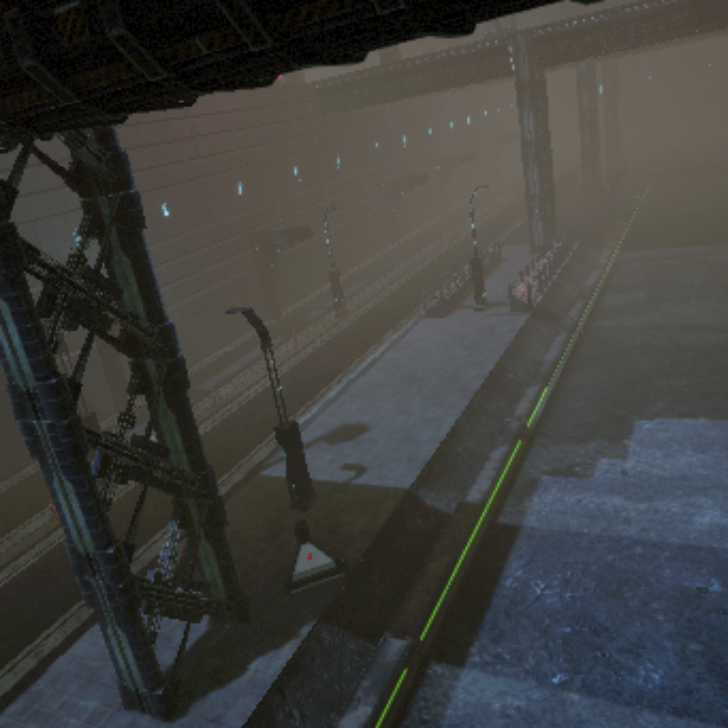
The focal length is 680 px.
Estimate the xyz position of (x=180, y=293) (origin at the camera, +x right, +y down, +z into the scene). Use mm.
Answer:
(-8699, -3292, 31573)

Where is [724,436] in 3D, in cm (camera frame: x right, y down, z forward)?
(1039, 213, 2063)

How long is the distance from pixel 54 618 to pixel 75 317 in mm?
8310

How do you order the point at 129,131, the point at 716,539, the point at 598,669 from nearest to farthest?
1. the point at 598,669
2. the point at 716,539
3. the point at 129,131

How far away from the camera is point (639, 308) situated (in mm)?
32640

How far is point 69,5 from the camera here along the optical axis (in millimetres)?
6828

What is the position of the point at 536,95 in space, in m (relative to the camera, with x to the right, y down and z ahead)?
(9.31, -14.69, 38.43)

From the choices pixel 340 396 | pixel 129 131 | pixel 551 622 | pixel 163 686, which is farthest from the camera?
pixel 129 131

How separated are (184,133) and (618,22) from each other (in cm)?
2207

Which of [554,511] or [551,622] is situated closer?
[551,622]

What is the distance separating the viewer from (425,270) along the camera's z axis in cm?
4306

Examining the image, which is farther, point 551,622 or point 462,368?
point 462,368

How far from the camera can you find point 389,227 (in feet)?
172

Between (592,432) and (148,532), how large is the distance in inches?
546

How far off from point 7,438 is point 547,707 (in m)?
19.9

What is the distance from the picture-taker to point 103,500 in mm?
11744

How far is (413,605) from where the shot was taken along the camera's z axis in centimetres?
1462

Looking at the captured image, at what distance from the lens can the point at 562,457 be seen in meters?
20.9

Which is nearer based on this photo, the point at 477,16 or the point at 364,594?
the point at 477,16

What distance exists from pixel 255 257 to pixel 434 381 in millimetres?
15591

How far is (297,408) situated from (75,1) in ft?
62.7

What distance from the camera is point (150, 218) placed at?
30.2 metres

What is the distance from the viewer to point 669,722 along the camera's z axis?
1198cm
